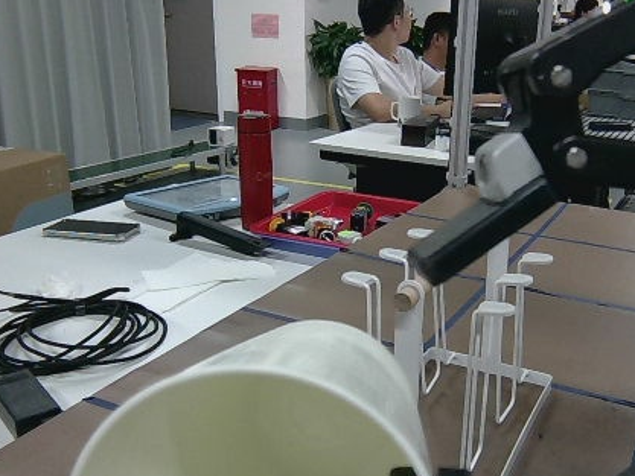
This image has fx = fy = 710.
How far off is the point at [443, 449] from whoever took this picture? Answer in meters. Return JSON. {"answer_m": 0.593}
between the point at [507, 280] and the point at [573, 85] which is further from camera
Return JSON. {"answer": "point at [507, 280]"}
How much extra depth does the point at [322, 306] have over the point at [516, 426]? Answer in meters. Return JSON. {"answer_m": 0.255}
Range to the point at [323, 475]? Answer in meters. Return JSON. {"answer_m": 0.213}
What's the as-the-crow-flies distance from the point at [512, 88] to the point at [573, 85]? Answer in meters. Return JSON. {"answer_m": 0.015}
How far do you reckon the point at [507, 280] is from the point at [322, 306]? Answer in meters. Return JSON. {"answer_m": 0.363}
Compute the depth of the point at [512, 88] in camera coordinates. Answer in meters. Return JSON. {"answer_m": 0.172}
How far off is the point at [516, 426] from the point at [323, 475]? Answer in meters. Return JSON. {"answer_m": 0.457}
